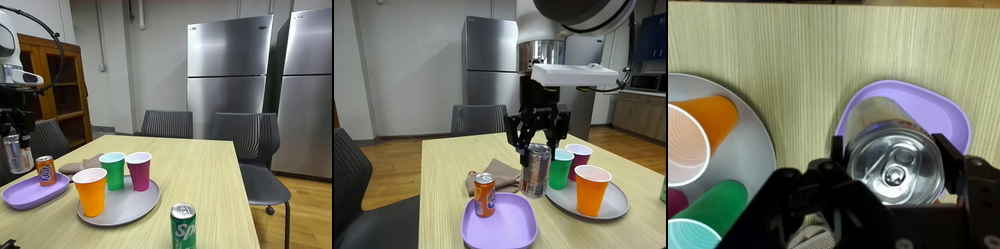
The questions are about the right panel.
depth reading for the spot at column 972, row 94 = 14 inches
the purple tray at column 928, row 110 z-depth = 15 inches
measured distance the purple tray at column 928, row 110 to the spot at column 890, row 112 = 9 inches
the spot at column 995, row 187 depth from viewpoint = 4 inches
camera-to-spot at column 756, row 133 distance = 15 inches
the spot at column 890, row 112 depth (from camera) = 6 inches
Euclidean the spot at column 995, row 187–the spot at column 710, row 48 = 15 inches
